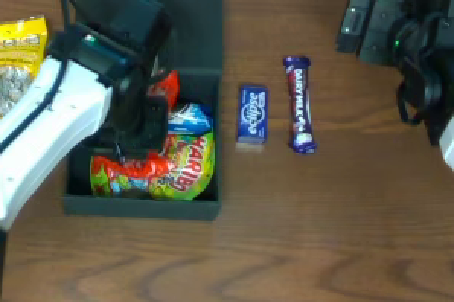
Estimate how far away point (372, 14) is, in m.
0.69
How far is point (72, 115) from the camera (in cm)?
55.4
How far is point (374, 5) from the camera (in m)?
0.68
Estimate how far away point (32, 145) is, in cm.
52.4
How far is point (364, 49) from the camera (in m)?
0.70
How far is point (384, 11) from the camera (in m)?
0.69
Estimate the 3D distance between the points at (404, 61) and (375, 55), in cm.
8.7
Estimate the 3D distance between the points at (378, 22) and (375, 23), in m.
0.003
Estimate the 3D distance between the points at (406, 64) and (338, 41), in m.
0.13
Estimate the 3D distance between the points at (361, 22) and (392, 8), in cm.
3.6
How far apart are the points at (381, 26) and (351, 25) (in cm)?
3.3
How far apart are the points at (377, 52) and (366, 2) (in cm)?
5.2
